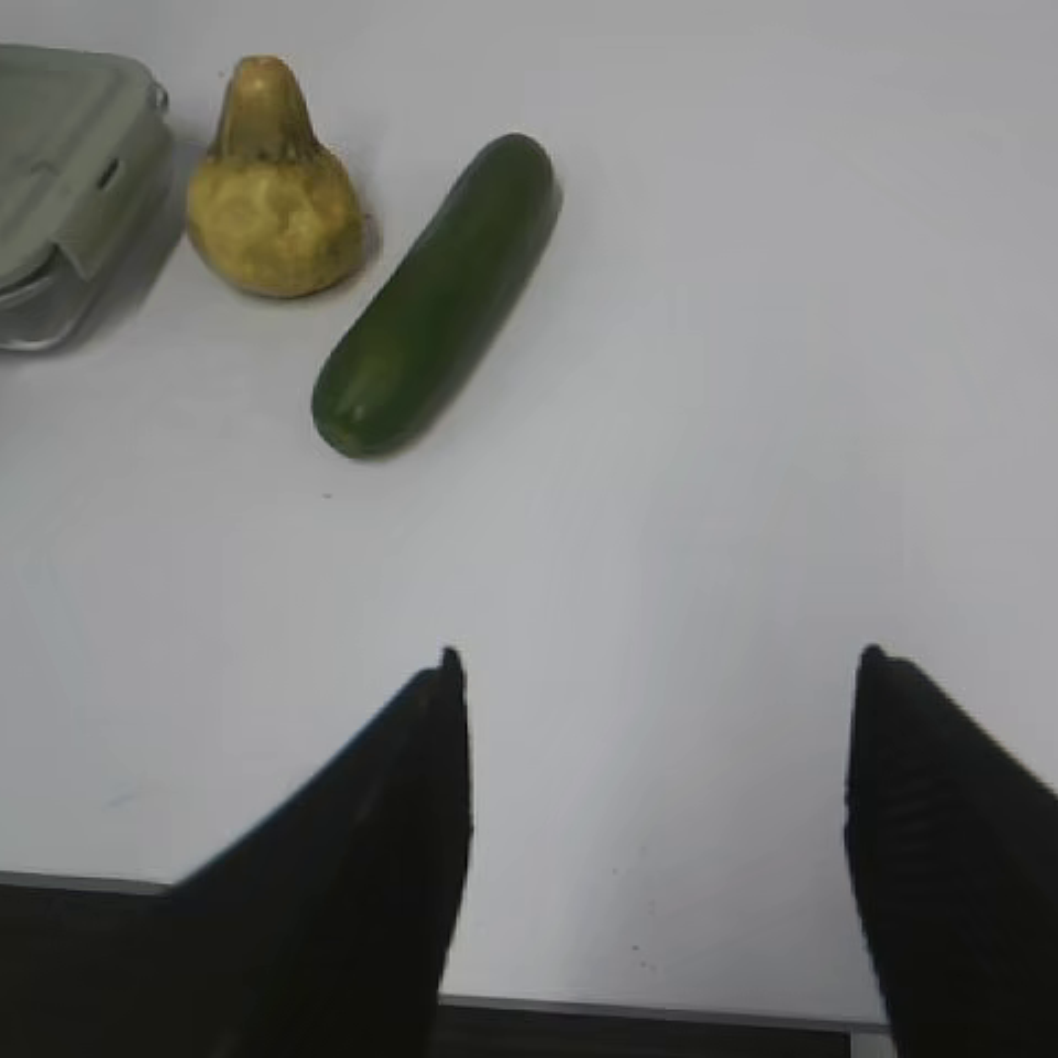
1. Seen through the back of a slide of this image, which side holds the pear near (274, 188), right or left?
a) left b) right
b
2. If the cucumber near (435, 294) were packed so it is in the same image column as the pear near (274, 188), would that mean pushing it left?
a) no b) yes
b
